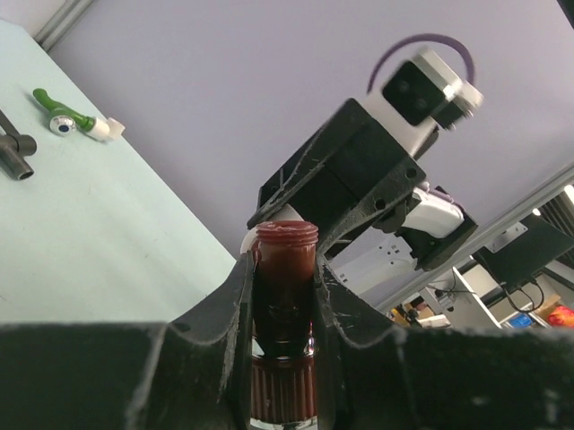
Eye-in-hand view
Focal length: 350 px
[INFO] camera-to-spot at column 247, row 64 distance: 80.3 cm.
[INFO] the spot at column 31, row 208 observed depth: 43.8 cm.
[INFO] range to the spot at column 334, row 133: 25.4 cm.
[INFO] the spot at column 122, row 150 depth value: 74.1 cm.
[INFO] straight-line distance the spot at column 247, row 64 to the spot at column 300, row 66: 12.4 cm.
